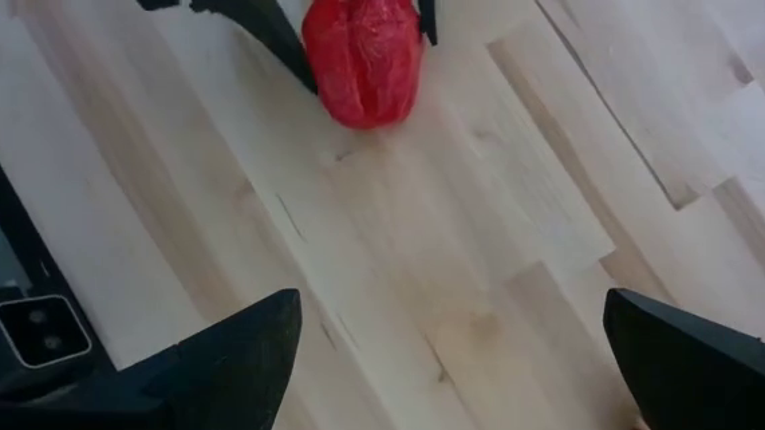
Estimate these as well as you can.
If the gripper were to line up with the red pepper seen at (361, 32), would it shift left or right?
Left.
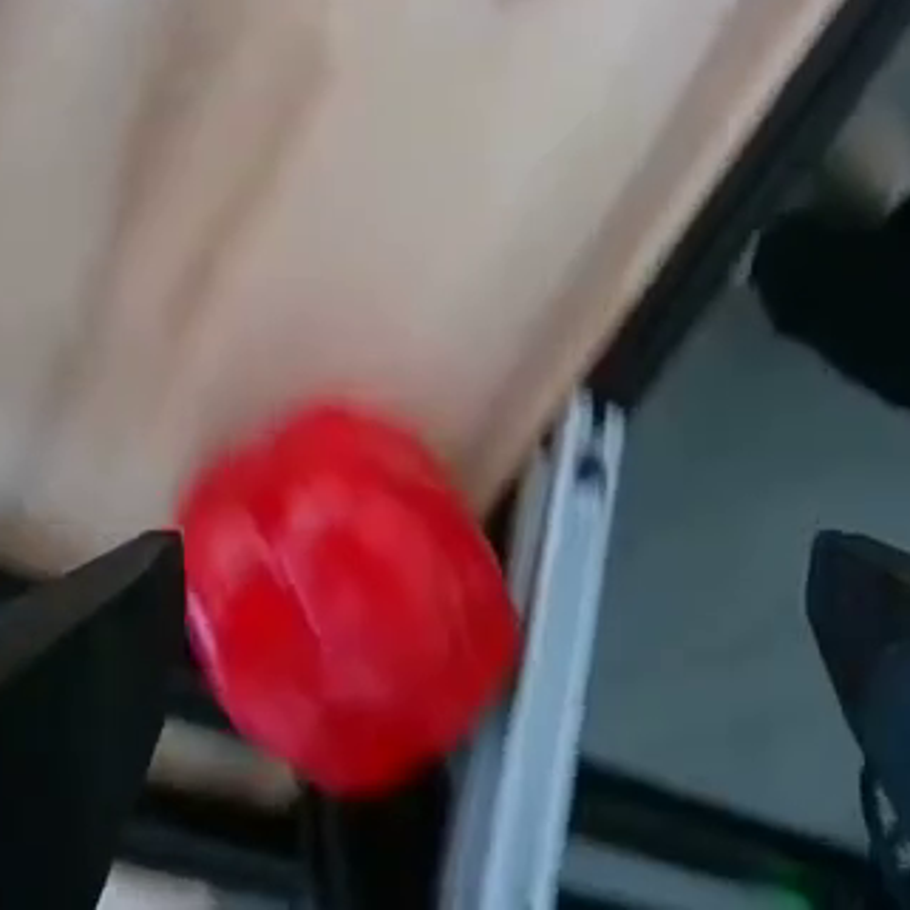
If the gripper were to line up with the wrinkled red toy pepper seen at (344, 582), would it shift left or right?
Left.
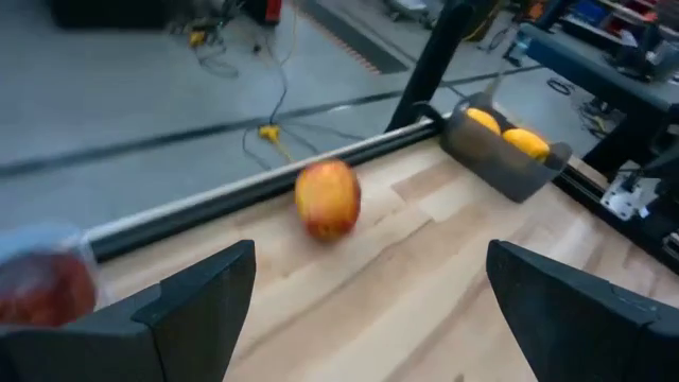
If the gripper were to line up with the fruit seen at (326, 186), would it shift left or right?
Left.
